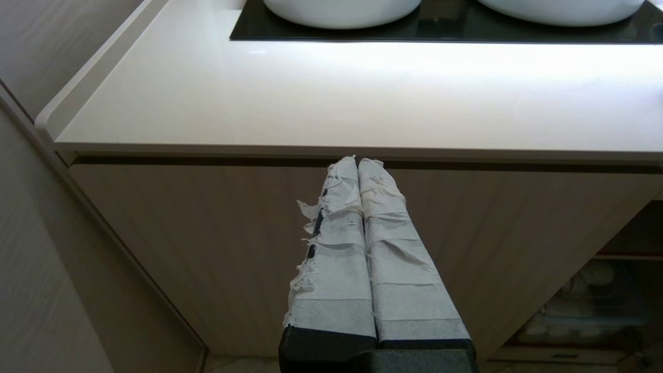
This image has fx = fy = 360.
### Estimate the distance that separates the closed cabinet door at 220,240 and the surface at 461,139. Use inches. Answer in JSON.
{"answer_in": 17}

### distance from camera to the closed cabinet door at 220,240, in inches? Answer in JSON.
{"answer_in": 25}

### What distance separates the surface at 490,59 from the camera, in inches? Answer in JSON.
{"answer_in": 24}

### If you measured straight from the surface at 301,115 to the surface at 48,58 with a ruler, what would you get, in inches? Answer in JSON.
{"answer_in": 15}

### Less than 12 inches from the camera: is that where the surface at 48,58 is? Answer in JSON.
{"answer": false}

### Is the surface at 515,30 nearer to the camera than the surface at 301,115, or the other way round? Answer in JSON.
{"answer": "surface at 301,115"}

